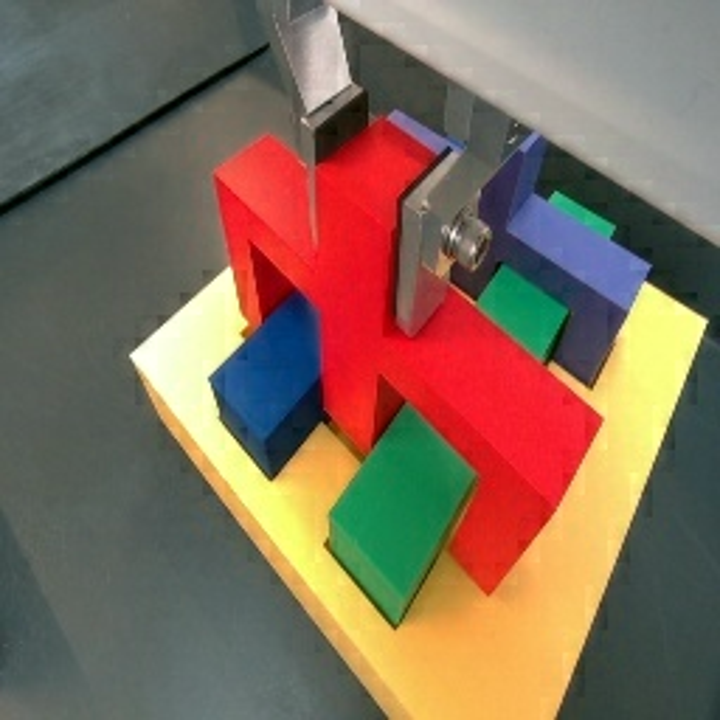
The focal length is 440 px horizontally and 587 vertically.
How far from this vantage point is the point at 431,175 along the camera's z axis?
4.59 inches

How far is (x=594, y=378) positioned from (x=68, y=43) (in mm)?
467

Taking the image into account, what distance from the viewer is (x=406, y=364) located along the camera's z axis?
0.142 meters

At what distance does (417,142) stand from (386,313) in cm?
4.1

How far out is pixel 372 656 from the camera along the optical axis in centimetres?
16.9

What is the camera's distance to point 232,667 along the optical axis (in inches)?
8.45

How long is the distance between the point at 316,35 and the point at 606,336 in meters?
0.168

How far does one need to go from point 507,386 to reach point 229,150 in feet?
1.154

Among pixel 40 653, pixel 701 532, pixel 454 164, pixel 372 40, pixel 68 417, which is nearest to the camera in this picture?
pixel 454 164

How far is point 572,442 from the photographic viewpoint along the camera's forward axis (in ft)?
0.421

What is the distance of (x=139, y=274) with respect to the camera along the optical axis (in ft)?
1.099

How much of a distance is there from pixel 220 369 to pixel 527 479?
132mm

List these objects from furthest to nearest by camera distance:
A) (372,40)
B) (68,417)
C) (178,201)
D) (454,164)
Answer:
(372,40), (178,201), (68,417), (454,164)

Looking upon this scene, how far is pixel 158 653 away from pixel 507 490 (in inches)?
7.29

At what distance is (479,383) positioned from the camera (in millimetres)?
137

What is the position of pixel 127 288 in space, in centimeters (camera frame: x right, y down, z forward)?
(-16.9, -4.0, 32.8)

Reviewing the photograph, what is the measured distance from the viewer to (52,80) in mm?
381

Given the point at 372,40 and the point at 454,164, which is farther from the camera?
the point at 372,40

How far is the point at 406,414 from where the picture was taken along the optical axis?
0.187 m

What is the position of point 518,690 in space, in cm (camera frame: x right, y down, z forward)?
(6.3, 9.4, 16.4)

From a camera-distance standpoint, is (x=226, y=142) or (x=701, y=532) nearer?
(x=701, y=532)

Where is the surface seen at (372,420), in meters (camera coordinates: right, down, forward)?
(0.008, 0.019, 0.178)

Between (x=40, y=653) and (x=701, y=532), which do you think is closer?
(x=40, y=653)
